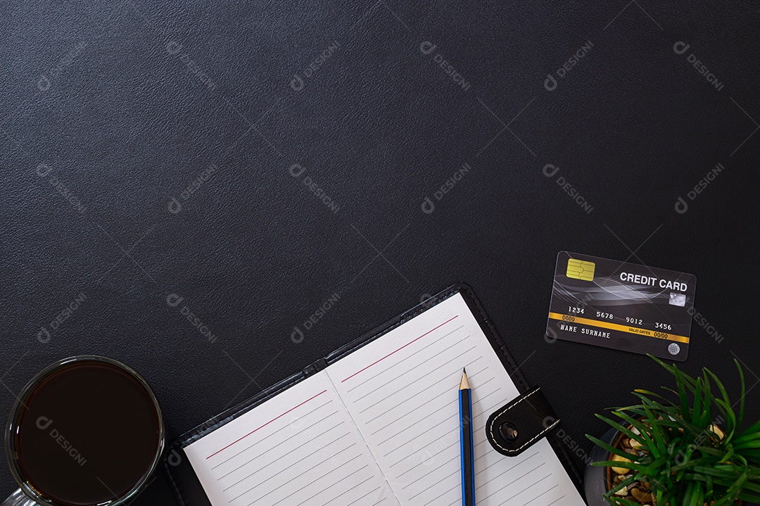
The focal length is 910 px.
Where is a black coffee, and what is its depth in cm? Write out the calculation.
Location: (87, 433)
Edge pixels: (36, 488), (138, 381)
Size in the image = √((138 − 36)² + (488 − 381)²) = 148 px
Actual size ≈ 8.1 cm
Distance from the camera = focal length × actual size ÷ size in the image = 910 × 8.1 ÷ 148 = 49.8 cm
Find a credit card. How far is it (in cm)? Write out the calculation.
Location: (621, 306)
Edge pixels: (552, 291), (691, 320)
Size in the image = √((691 − 552)² + (320 − 291)²) = 142 px
Actual size ≈ 8.6 cm
Distance from the camera = focal length × actual size ÷ size in the image = 910 × 8.6 ÷ 142 = 55.1 cm
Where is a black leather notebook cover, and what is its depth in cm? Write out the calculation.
Location: (195, 486)
Edge pixels: (167, 450), (504, 346)
Size in the image = √((504 − 167)² + (450 − 346)²) = 353 px
Actual size ≈ 20.9 cm
Distance from the camera = focal length × actual size ÷ size in the image = 910 × 20.9 ÷ 353 = 53.9 cm
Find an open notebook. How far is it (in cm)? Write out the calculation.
Location: (381, 430)
Edge pixels: (186, 454), (545, 439)
Size in the image = √((545 − 186)² + (454 − 439)²) = 359 px
Actual size ≈ 21.1 cm
Distance from the camera = focal length × actual size ÷ size in the image = 910 × 21.1 ÷ 359 = 53.5 cm
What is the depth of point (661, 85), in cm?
57.9
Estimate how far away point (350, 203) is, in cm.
56.4
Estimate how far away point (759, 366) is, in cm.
54.9
